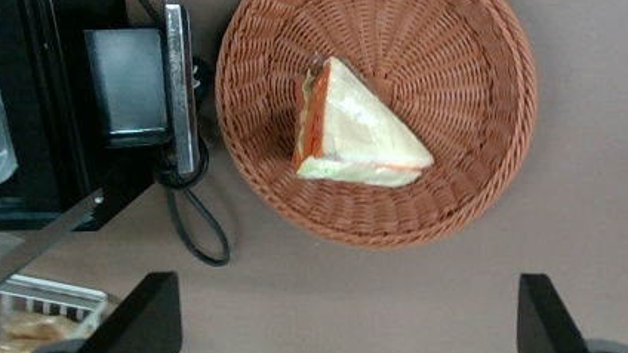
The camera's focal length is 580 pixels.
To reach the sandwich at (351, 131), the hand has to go left.
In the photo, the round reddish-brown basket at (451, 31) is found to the right of the gripper.
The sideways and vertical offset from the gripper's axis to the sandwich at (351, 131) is 2 cm to the left and 3 cm down.
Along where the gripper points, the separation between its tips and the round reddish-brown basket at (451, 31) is 39 cm.
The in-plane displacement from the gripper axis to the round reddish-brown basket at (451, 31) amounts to 7 cm to the right and 5 cm up.
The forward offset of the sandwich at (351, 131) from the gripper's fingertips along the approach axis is 32 cm.
